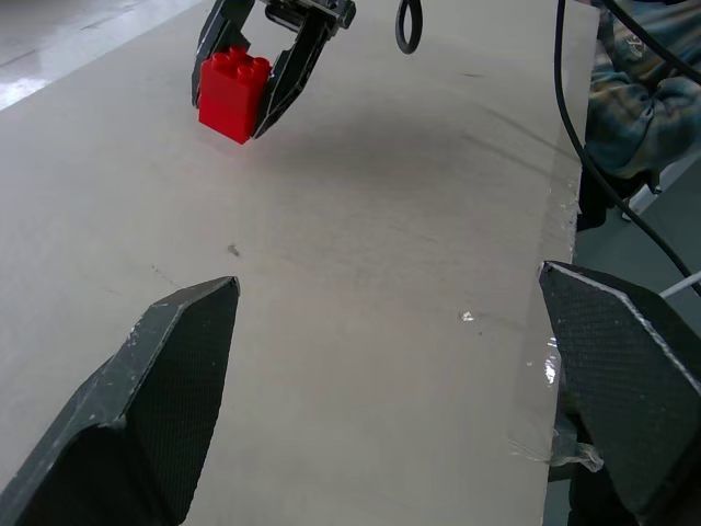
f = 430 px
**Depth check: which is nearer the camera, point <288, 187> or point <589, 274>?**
Point <589, 274>.

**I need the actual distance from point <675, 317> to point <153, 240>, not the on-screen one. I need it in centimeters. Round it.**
22 centimetres.

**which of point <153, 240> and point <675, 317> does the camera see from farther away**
Point <153, 240>.

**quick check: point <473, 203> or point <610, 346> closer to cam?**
Point <610, 346>.

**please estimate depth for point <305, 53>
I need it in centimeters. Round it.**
24 centimetres.

